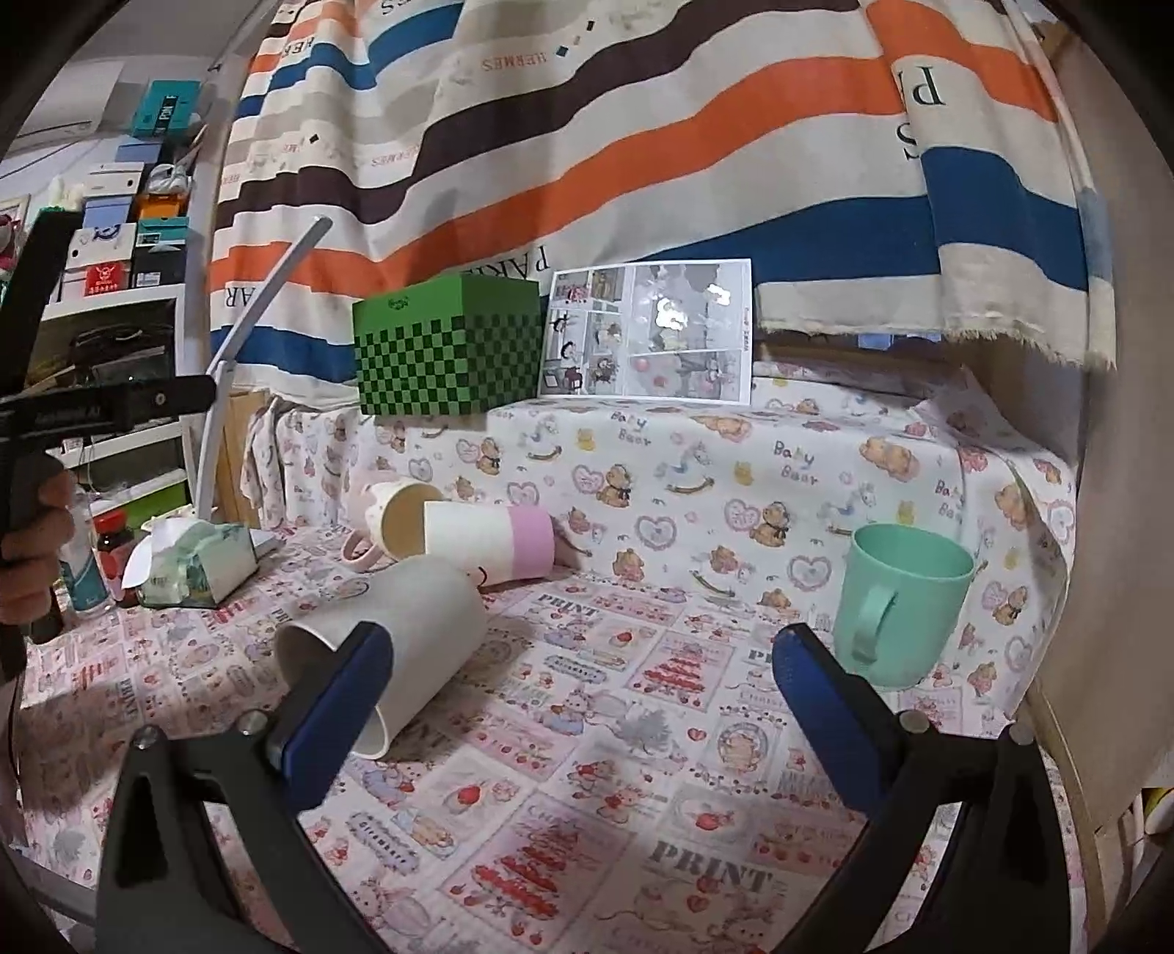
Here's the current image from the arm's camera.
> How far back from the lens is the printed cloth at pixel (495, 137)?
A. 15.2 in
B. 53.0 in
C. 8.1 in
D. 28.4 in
A
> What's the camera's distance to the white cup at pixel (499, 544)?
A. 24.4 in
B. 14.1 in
B
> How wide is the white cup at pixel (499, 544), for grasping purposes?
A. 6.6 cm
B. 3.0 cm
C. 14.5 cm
A
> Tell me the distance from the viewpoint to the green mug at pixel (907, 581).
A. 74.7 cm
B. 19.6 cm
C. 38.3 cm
B
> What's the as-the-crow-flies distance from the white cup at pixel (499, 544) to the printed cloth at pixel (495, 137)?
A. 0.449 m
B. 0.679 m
A
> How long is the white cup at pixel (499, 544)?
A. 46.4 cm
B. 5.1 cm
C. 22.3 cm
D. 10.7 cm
D
